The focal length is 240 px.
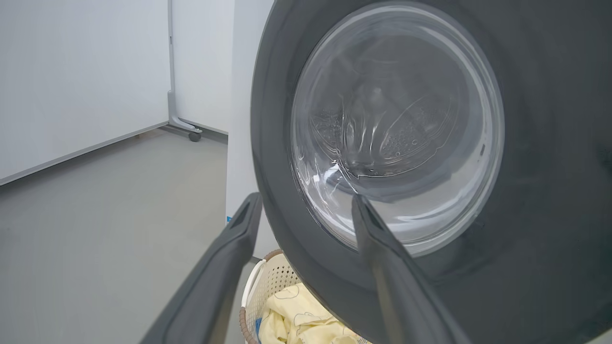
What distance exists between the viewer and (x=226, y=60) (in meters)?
1.031

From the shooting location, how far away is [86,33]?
742 millimetres

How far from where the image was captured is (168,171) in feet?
3.090

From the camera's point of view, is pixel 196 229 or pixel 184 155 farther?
pixel 184 155

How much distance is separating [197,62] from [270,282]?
1022mm

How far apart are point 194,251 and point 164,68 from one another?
0.902 meters

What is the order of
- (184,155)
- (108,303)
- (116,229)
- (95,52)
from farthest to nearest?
(184,155), (95,52), (116,229), (108,303)

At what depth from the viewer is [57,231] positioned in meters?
0.604

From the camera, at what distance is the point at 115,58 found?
861mm

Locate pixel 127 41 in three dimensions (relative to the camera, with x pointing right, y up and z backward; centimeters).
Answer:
(-68.4, 48.5, -88.2)

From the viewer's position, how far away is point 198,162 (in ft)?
3.416

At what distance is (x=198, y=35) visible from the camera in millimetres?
1024

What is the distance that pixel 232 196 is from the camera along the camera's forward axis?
552 mm

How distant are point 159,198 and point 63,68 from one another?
0.518m

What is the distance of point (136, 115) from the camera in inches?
40.01

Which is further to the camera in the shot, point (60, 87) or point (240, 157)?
point (60, 87)

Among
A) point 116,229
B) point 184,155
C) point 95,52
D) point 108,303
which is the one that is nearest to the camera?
point 108,303

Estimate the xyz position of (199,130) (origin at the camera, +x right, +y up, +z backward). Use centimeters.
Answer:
(-54.3, 18.6, -121.2)

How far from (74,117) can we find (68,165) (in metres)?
0.206

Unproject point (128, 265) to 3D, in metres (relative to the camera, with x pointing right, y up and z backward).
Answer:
(-0.430, -0.245, -0.563)

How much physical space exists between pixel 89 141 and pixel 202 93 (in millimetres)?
498

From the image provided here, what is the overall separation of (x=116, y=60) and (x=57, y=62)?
199 mm

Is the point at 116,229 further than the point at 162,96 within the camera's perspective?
No
